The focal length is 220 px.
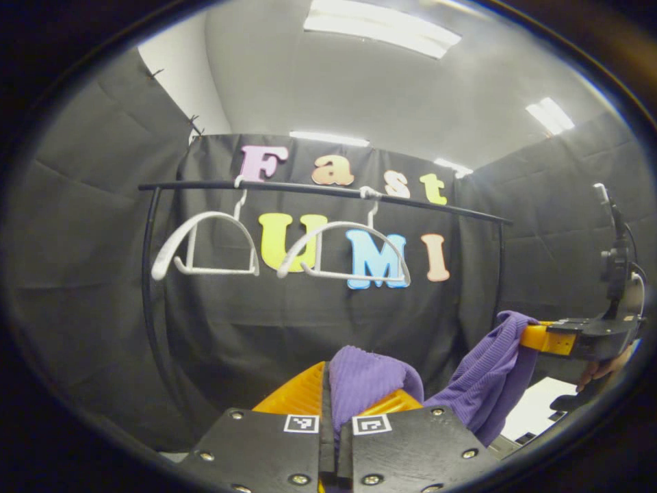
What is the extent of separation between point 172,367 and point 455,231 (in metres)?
1.797

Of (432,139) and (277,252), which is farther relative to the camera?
(432,139)

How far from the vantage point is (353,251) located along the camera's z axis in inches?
41.72

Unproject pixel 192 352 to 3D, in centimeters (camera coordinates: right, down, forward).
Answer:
(-65.7, 57.5, 78.8)

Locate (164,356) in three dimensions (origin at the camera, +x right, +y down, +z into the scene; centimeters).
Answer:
(-80.4, 60.5, 70.9)

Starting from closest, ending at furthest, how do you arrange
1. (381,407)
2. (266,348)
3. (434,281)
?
(381,407) → (266,348) → (434,281)

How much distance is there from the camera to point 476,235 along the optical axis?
1.089m

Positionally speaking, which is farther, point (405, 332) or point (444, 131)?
point (444, 131)

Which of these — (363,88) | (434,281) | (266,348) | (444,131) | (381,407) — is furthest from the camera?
(444,131)

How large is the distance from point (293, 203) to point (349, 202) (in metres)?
0.299

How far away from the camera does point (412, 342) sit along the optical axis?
3.253ft

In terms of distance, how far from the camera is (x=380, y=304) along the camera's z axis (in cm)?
99.9

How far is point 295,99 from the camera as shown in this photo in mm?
1922

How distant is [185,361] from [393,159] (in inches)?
69.78

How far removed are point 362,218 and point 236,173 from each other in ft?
2.457

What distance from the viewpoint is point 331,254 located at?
1.056m

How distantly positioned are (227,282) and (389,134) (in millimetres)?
2620

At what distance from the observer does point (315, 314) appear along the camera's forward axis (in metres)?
0.934

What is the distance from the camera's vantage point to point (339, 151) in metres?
1.240

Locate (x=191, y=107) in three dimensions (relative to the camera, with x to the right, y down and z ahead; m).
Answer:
(-1.198, -1.383, 1.250)

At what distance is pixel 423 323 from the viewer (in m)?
1.027

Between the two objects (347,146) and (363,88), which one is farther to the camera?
(363,88)

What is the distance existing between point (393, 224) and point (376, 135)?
6.617 ft
